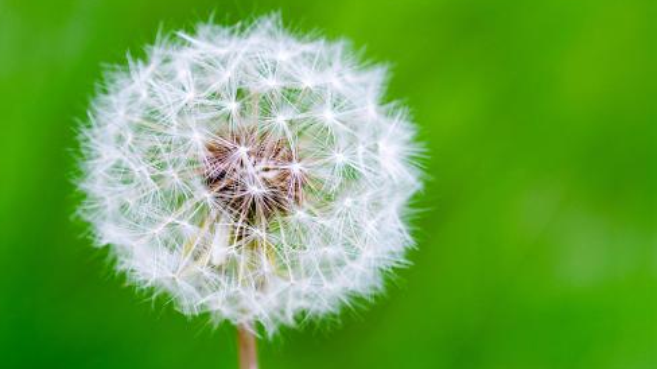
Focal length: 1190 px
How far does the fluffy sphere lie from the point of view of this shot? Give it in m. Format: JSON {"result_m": 0.153}
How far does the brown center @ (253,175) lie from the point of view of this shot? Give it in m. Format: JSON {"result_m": 0.153}
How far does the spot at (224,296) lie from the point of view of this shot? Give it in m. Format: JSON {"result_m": 0.152}
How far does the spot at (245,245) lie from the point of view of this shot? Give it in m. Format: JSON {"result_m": 0.155}
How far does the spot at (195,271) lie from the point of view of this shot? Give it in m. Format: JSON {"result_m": 0.153}
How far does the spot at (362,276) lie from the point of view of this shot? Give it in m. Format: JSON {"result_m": 0.162}
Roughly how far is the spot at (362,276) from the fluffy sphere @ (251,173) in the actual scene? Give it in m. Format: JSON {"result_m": 0.023}
